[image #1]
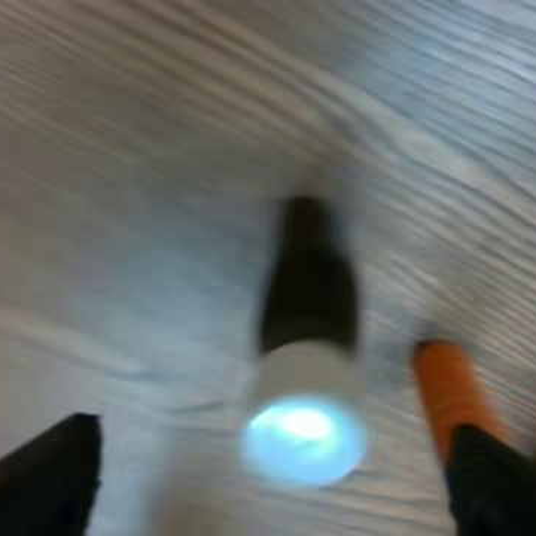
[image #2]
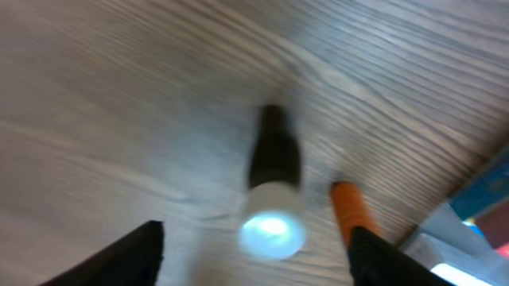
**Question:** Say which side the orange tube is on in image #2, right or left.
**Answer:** right

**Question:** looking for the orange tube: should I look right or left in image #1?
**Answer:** right

